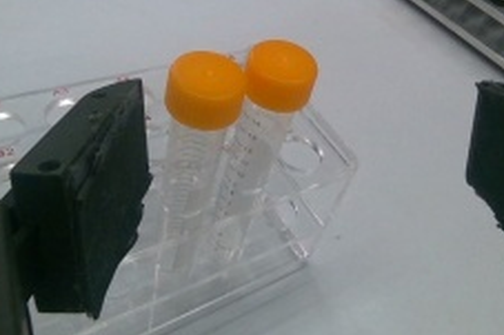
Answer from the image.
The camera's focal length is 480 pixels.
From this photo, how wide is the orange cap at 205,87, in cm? Approximately 2.0 cm.
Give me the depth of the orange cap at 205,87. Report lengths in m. Approximately 0.124 m.
